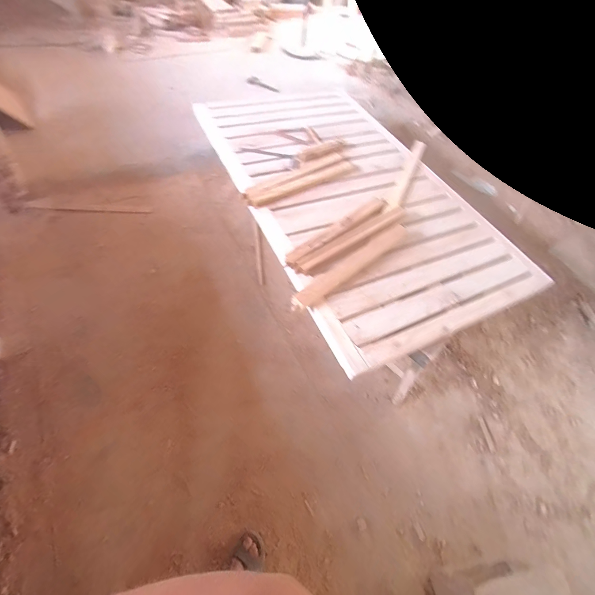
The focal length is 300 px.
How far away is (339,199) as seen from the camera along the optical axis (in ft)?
4.72

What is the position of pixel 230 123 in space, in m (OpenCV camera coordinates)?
(-0.398, -1.031, 1.801)

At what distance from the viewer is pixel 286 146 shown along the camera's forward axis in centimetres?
168.5

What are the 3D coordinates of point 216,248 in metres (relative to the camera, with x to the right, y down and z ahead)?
(-0.518, -0.312, 1.945)

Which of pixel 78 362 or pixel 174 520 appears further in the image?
pixel 78 362

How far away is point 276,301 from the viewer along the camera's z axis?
1747mm

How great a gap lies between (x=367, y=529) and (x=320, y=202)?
4.525 ft

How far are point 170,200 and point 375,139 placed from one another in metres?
1.43

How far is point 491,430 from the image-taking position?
144.9cm

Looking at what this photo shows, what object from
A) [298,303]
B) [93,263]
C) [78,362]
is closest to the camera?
[298,303]

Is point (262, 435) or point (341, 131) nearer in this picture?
point (262, 435)

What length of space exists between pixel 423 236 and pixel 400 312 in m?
0.44

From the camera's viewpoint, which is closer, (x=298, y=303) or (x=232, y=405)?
(x=298, y=303)

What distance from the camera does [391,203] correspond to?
1.45 metres

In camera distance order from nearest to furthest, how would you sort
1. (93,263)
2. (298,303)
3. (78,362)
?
(298,303) → (78,362) → (93,263)

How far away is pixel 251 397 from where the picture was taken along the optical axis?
142.1 cm

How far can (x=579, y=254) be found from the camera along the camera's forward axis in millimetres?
2085

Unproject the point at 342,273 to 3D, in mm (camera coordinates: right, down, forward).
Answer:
(172, -93, 1171)

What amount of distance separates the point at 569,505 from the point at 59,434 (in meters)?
2.15

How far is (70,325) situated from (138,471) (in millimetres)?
816

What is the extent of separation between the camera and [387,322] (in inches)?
43.22

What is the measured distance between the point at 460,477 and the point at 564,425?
0.65 m

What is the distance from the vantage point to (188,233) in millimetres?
2014
